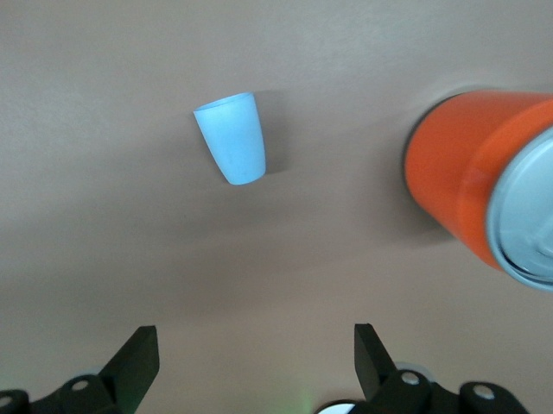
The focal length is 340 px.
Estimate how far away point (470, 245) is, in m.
0.326
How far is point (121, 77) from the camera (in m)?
0.445
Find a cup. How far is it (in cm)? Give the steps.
Pixel: (229, 124)
Opposite edges: (209, 149), (261, 132)
Size in the image = √((261 − 209)² + (149 − 132)²) = 55 px
Real size ≈ 6.9 cm
Depth = focal length × real size / size in the image = 340 × 6.9 / 55 = 42.7 cm
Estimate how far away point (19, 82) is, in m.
0.453
